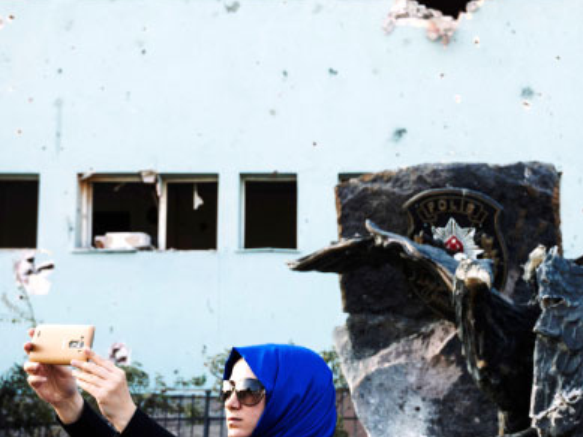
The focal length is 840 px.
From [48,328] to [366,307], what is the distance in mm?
4119

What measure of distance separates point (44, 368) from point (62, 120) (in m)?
9.54

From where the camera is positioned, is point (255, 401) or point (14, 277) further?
point (14, 277)

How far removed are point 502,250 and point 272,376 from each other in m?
3.91

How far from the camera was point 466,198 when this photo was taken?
18.2 ft

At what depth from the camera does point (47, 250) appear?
10841 millimetres

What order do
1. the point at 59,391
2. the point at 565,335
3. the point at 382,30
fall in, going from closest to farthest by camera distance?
the point at 59,391 → the point at 565,335 → the point at 382,30

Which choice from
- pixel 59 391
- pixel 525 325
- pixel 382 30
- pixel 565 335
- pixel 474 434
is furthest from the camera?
pixel 382 30

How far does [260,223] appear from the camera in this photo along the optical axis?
12158 millimetres

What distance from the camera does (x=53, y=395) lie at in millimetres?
1846

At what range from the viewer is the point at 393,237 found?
412 centimetres

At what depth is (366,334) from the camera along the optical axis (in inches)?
224

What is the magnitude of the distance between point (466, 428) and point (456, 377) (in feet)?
1.07

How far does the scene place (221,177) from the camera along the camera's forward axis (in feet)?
34.9

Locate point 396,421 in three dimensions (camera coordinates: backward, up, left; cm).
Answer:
(-539, -132, -68)

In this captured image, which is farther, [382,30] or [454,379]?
[382,30]

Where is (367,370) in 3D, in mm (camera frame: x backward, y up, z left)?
(-5527, -1010, -507)

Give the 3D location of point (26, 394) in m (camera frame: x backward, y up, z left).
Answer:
(-9.06, -1.86, 2.78)

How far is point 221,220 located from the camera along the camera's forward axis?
34.7ft

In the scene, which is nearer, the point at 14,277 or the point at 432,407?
the point at 432,407

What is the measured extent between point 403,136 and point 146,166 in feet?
10.6

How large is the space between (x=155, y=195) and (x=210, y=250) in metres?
1.30

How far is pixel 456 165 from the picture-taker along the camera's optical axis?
5.65 meters
